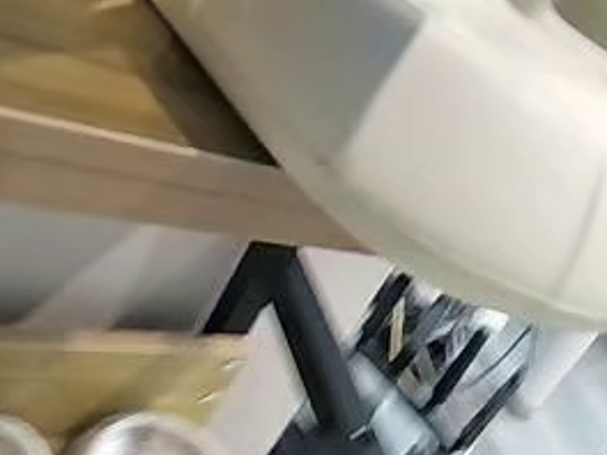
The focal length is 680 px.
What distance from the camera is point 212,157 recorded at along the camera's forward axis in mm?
162

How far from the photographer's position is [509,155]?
138 mm

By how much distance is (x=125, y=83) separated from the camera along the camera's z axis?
162 mm

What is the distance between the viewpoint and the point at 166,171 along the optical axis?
16.0 centimetres

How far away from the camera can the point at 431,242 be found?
141 mm

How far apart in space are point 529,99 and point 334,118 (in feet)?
0.133

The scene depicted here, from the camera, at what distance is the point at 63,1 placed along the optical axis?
0.171 m

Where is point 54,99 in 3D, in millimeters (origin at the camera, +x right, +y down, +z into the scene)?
(-52, -28, 148)

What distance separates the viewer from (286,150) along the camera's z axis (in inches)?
5.52

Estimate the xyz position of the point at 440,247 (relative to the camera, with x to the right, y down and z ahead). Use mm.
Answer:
(28, 4, 142)

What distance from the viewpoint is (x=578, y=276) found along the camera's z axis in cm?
14.4

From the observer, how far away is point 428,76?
132 millimetres

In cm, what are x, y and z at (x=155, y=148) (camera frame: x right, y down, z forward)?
(-3.3, -1.8, 15.6)
